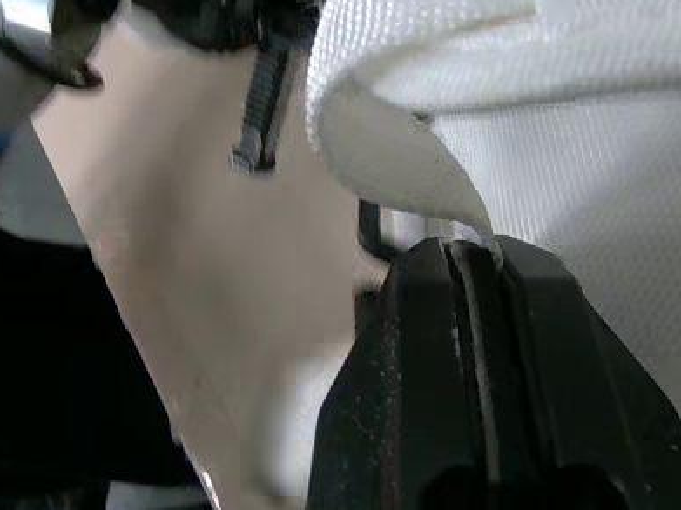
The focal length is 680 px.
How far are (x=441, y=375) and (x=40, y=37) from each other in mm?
123

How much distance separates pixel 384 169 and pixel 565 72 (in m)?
0.040

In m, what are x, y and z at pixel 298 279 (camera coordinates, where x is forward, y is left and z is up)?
(0.233, 0.014, -0.008)

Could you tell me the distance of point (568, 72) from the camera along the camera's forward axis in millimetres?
78

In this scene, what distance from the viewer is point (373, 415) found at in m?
0.062

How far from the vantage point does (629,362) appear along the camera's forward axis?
2.54 inches

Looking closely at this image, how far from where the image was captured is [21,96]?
249 mm

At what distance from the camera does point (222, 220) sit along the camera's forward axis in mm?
273

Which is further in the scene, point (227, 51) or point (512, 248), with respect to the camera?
point (227, 51)

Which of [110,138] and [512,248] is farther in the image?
[110,138]

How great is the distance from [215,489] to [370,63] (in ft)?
0.624

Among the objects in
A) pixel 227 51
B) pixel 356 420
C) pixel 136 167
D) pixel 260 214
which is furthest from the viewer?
pixel 136 167

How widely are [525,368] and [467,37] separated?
0.141 feet

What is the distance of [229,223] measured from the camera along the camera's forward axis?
0.882 feet

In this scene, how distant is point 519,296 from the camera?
7.0 centimetres

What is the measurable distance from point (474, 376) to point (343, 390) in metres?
0.013

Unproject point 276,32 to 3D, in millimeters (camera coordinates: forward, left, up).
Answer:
(183, 18, 61)

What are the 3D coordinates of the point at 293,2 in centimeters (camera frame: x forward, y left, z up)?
(17.7, 1.3, 6.7)

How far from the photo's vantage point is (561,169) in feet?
0.325

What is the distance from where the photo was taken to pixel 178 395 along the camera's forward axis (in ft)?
0.887

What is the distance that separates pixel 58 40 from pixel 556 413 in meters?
0.135

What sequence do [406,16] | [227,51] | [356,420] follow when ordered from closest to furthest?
[356,420]
[406,16]
[227,51]

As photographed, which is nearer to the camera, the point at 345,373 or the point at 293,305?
the point at 345,373
